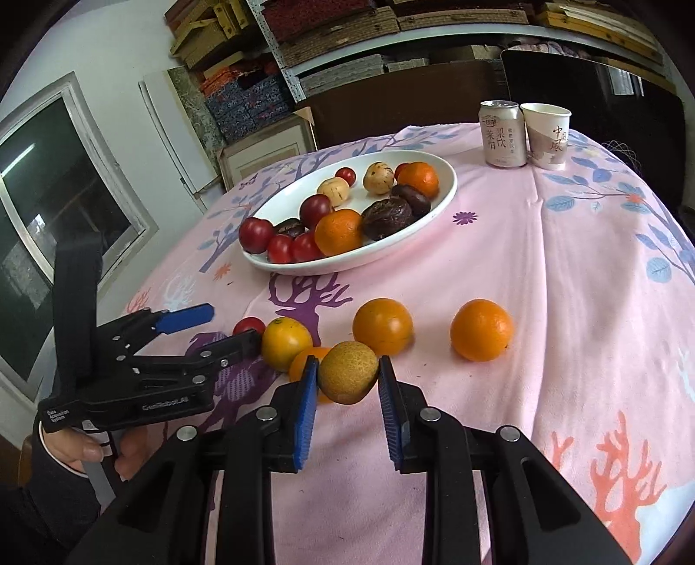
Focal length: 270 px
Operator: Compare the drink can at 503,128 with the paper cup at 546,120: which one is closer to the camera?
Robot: The paper cup is nearer the lens.
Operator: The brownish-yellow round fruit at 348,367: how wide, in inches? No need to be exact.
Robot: I'd put it at 1 in.
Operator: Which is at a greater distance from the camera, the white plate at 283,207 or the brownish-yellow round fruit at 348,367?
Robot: The white plate is further away.
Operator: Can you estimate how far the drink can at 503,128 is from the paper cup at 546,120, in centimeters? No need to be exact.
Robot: Somewhere around 6 cm.
